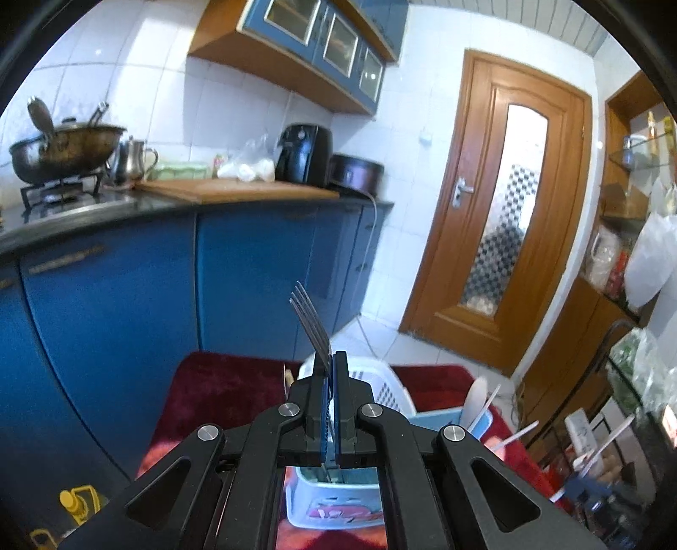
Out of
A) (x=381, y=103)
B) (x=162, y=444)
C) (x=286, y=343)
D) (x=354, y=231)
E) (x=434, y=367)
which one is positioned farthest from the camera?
(x=381, y=103)

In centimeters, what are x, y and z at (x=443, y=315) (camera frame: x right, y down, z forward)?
(68.9, 16.3, 152.9)

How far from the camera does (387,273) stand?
5.376 ft

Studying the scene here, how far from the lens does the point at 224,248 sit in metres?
0.570

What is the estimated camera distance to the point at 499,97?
959 mm

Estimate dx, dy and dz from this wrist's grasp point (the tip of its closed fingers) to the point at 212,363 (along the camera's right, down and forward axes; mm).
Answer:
(-205, 91, 268)

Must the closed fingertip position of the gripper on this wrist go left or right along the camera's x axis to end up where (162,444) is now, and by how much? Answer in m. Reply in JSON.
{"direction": "left", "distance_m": 0.215}

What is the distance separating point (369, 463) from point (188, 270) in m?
0.549

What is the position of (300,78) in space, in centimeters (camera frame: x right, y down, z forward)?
(-14.5, -94.2, 87.6)

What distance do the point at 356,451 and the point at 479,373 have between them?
66.44 inches

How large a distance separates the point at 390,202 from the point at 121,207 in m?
1.378

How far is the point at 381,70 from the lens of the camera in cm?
116.4

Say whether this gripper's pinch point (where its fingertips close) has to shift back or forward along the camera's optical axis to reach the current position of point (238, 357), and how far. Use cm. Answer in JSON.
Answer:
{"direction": "forward", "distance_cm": 29.7}

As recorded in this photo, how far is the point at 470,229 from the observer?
1.316 metres

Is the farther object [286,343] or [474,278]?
[474,278]

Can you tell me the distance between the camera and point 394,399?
314mm

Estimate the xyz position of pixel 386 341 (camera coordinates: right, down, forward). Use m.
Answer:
(0.333, 0.319, 1.582)

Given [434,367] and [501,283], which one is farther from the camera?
[501,283]

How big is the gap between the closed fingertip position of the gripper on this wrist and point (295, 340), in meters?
0.981

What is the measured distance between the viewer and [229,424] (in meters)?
0.298

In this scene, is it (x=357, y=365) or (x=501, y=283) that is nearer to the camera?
(x=357, y=365)

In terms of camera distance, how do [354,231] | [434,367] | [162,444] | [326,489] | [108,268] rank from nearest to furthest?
[326,489]
[162,444]
[108,268]
[434,367]
[354,231]

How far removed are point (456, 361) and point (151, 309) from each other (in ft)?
5.312

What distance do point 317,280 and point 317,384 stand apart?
3.175ft

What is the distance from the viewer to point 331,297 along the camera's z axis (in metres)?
1.257

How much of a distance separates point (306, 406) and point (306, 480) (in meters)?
0.107

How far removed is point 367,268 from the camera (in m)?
1.582
